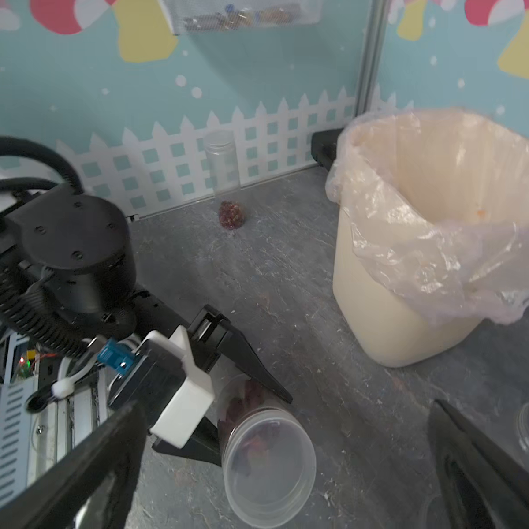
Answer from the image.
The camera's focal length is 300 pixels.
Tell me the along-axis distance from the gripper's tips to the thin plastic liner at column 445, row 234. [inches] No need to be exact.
6 inches forward.
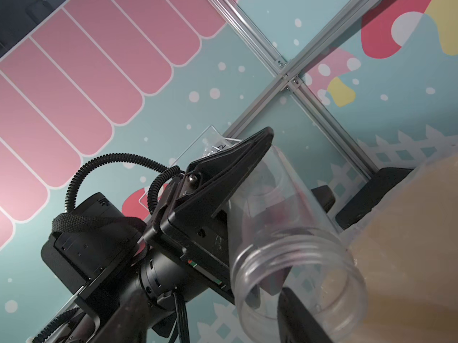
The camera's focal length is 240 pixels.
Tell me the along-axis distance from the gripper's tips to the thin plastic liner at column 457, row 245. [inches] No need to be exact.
4 inches forward.
